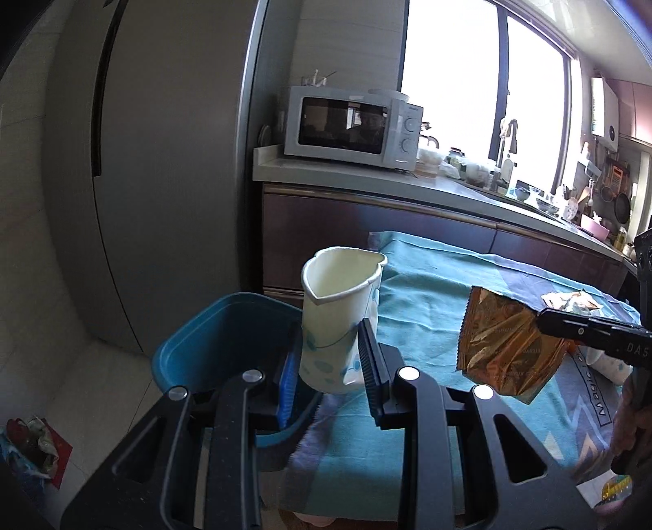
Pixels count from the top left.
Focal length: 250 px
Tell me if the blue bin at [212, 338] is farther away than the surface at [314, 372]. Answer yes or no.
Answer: yes
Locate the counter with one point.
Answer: [380, 178]
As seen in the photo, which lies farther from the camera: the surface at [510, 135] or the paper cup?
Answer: surface at [510, 135]
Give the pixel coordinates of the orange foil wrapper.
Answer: [505, 347]
